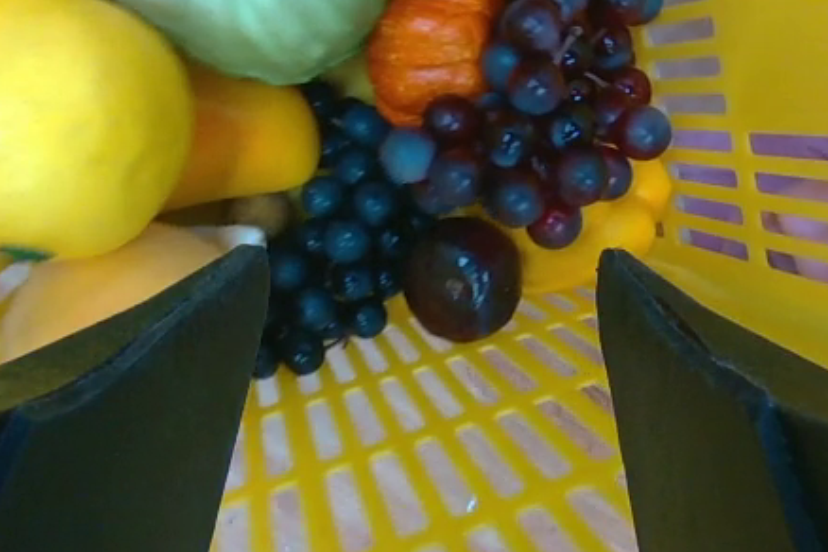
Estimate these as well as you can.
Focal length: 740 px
- If the aim is to nudge the yellow bell pepper at (615,224) so it ends up nearer the yellow lemon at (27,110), should the gripper contact the yellow bell pepper at (615,224) on its left or right side from the camera's perspective?
1. left
2. right
- 2
- If the arm slides the yellow bell pepper at (615,224) to the left in the image, does that move it away from or toward the yellow lemon?
1. toward
2. away from
- 1
- With one ping from a sonar on the camera, would it pick up the echo off the yellow lemon before the one off the yellow bell pepper at (615,224)?
1. no
2. yes
- 2
- Assuming the yellow lemon and the yellow bell pepper at (615,224) were identical in real size, which would cover fewer pixels, the yellow bell pepper at (615,224) or the yellow lemon?
1. the yellow lemon
2. the yellow bell pepper
- 2
